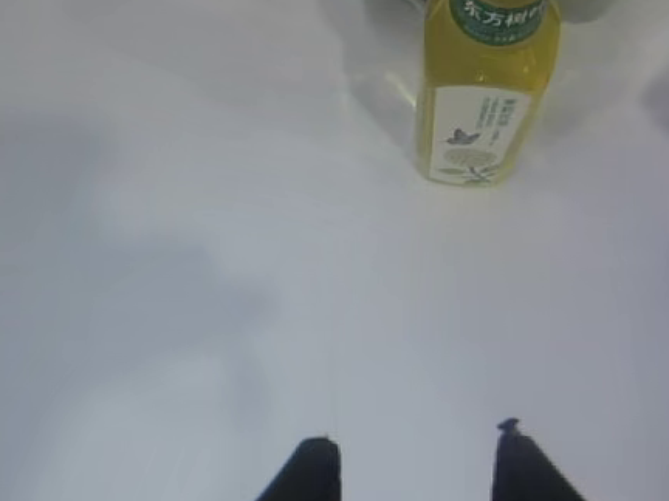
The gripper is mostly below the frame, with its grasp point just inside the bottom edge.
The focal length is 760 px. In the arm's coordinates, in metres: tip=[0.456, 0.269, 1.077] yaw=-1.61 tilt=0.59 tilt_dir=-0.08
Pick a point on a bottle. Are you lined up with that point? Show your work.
Bottle: pixel (491, 14)
Where the gripper would land: (388, 472)
Gap right in the picture ~ 0.036 m
Gap up in the picture ~ 0.180 m
Picture right, in the arm's axes = (cos(yaw), sin(yaw)) = (cos(-1.61), sin(-1.61)) = (-0.039, -0.999)
Picture up, in the arm's axes = (-sin(yaw), cos(yaw)) = (0.999, -0.039)
Move = gap right * picture right + gap up * picture up = 0.036 * (-0.039, -0.999) + 0.180 * (0.999, -0.039) = (0.178, -0.043) m
New position = tip + move = (0.456, 0.269) + (0.178, -0.043) = (0.634, 0.226) m
Length of the move = sqrt(0.178**2 + (-0.043)**2) = 0.183 m
Lined up (within 0.02 m)? 0.183 >= 0.02, so no
